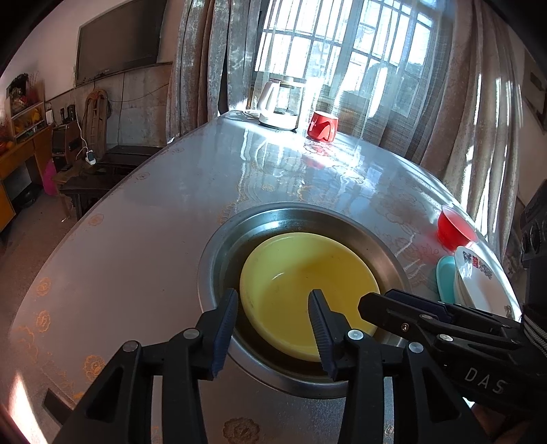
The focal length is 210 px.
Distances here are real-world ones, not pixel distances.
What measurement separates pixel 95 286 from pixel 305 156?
1.544 ft

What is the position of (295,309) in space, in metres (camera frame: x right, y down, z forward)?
(0.020, 0.061, 0.172)

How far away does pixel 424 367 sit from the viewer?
0.164 ft

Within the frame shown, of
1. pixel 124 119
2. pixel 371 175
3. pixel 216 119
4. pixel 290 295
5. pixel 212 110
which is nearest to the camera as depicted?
pixel 290 295

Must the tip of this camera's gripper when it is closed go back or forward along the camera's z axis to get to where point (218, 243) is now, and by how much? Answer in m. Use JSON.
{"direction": "forward", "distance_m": 0.024}

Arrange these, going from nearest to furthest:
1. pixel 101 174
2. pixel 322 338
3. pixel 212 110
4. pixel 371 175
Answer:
pixel 322 338 → pixel 371 175 → pixel 212 110 → pixel 101 174

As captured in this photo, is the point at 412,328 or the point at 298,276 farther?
the point at 298,276

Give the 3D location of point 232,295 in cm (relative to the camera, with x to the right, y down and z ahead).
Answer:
(-2.2, 3.2, 11.4)

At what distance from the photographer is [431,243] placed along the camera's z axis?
31.4 centimetres

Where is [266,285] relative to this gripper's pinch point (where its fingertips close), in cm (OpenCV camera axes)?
(-0.5, 0.5, 4.6)

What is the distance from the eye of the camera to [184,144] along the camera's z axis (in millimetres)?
412

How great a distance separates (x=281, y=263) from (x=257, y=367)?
10.4 centimetres

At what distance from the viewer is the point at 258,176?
0.35 metres

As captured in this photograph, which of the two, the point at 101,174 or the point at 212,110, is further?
the point at 101,174

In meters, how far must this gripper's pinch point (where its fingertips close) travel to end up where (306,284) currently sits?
0.07

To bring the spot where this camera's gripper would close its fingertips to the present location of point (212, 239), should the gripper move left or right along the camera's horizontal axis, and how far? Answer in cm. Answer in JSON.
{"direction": "left", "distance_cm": 4.5}

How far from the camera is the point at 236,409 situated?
114mm

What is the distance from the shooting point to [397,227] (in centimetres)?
32.1

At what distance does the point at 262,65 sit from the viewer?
2.646 feet

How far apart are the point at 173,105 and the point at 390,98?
1215mm

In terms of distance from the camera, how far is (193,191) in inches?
11.35

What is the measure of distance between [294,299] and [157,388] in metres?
0.14

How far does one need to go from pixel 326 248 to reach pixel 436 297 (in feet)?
0.65

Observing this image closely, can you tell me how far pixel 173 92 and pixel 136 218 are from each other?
109.0 centimetres

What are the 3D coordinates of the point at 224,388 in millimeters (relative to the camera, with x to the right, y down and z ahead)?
(-35, 112, 124)

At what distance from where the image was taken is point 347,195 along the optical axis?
1.187ft

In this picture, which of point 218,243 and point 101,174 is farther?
point 101,174
